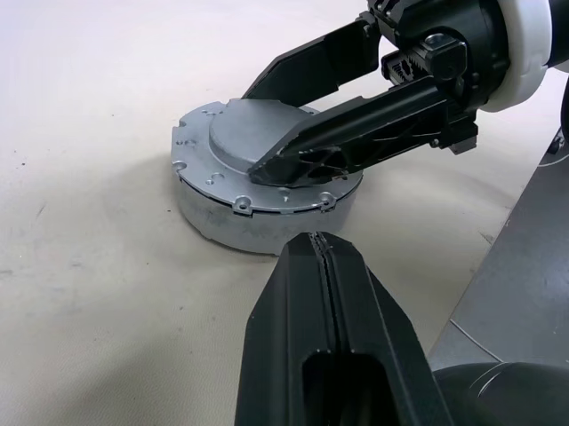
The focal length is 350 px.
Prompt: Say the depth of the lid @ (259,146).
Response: Around 15.0 centimeters.

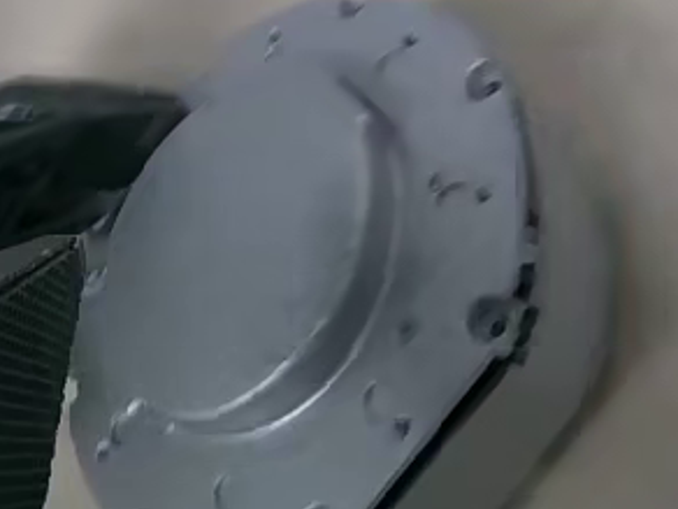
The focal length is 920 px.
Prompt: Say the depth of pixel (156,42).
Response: Around 23.0 centimeters.

